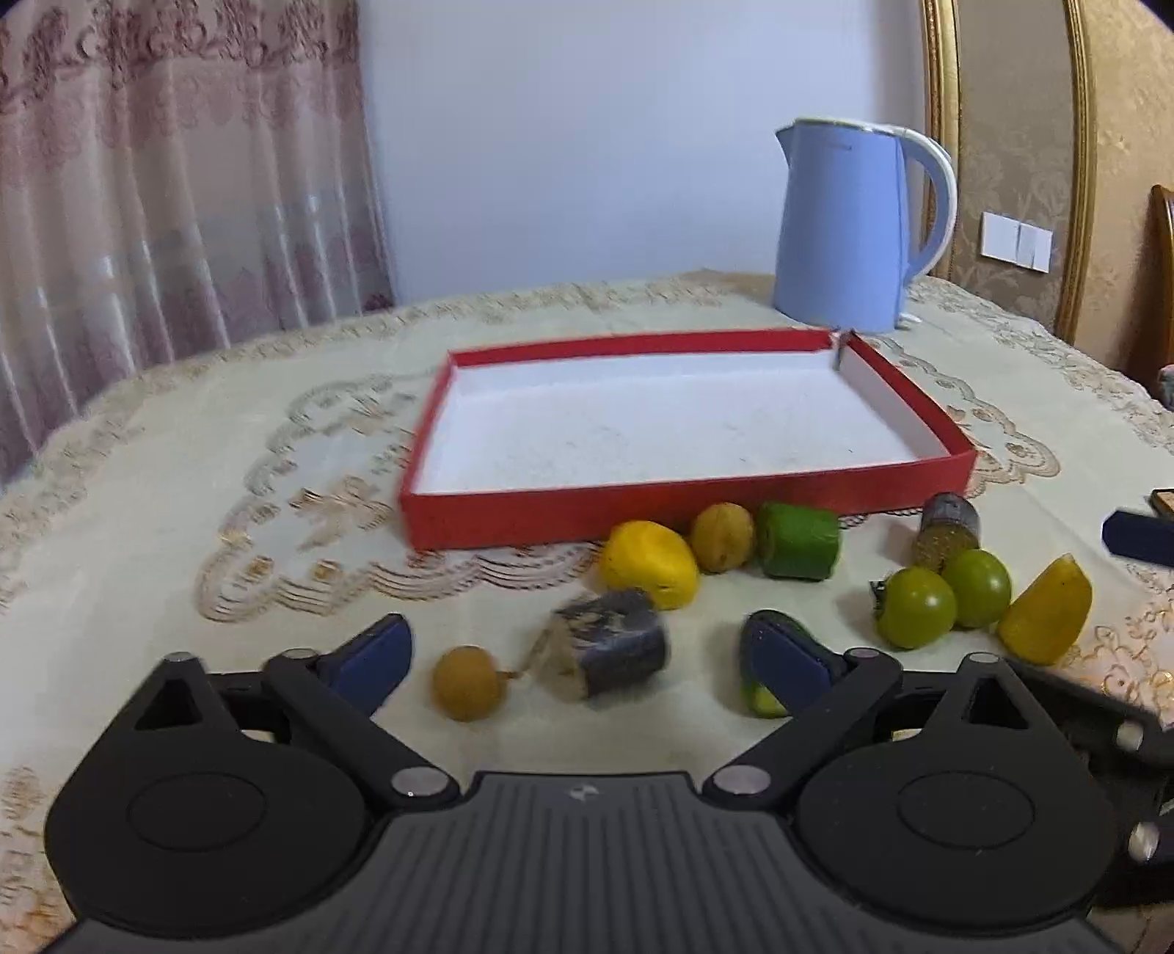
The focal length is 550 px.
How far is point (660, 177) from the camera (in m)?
1.104
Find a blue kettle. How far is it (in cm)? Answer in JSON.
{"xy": [855, 230], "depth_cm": 47.1}
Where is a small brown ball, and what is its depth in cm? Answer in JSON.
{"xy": [467, 684], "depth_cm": 17.7}
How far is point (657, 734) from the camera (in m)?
0.178
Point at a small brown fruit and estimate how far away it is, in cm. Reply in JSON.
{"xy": [724, 538], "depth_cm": 23.7}
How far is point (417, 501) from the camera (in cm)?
24.9
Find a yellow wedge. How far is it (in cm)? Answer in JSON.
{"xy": [1047, 620], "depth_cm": 16.4}
